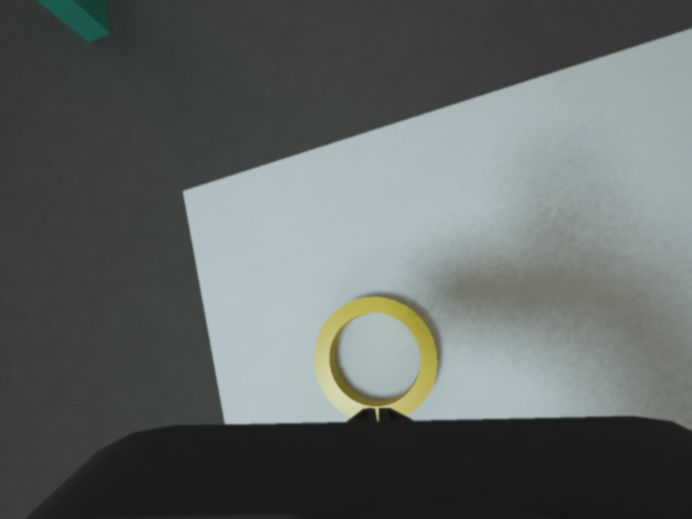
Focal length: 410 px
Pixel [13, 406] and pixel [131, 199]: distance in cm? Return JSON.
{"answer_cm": 73.0}
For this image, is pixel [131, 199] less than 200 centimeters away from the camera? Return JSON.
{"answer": true}
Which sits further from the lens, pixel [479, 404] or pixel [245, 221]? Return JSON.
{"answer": "pixel [245, 221]"}
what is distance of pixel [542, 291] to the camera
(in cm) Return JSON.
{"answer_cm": 34.2}
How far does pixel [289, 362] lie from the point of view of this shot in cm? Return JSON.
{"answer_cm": 37.4}
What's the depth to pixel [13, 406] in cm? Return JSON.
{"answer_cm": 125.6}
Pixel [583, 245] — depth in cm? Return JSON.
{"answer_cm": 34.1}
